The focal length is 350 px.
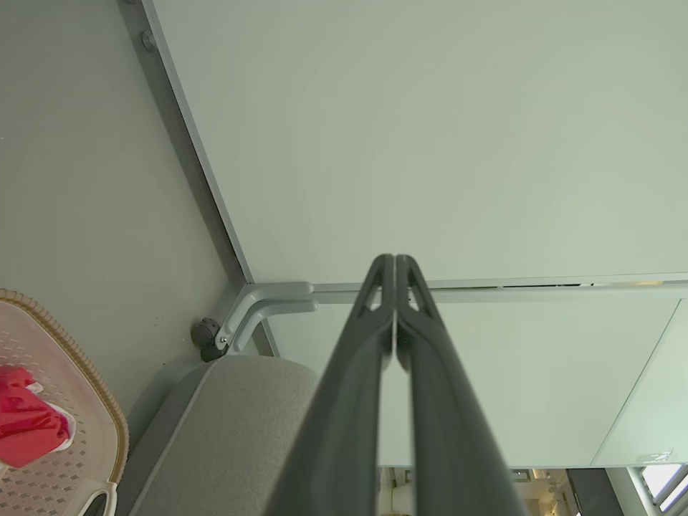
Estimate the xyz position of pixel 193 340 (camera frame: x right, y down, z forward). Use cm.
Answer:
(-35.7, 19.9, 87.0)

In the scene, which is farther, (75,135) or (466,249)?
(466,249)

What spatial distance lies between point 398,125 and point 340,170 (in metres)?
0.157

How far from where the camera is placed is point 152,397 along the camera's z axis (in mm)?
727

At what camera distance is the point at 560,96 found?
2.076ft

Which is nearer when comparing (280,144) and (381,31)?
(381,31)

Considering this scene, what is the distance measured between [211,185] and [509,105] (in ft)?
2.158

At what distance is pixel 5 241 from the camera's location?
0.500m

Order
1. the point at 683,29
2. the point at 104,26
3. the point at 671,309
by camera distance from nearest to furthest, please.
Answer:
the point at 683,29, the point at 104,26, the point at 671,309

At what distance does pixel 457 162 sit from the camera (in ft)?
2.422

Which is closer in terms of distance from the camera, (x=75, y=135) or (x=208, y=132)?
(x=75, y=135)

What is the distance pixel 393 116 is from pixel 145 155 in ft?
1.700

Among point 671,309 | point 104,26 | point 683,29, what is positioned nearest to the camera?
point 683,29

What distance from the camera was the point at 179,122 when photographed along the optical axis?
0.766m

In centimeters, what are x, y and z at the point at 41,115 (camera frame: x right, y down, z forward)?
(-45.3, -21.5, 56.7)

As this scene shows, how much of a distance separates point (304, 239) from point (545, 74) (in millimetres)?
617

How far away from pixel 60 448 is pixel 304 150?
630 millimetres

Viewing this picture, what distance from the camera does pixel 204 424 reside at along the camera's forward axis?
0.626m

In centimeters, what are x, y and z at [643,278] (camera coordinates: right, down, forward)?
(77.1, 5.1, 80.4)

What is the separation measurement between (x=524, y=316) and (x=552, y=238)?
225mm

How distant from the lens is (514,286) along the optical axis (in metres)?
0.878

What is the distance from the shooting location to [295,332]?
1.062 m

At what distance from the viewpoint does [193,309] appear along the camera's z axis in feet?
2.900
